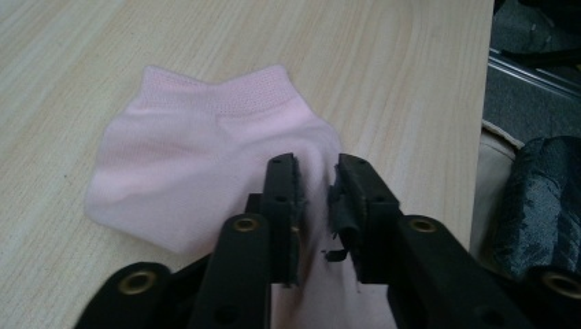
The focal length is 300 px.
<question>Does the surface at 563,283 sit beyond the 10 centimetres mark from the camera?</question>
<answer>no</answer>
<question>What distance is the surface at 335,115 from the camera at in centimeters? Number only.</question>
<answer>14.0</answer>
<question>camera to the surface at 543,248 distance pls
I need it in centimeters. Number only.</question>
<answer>13.1</answer>
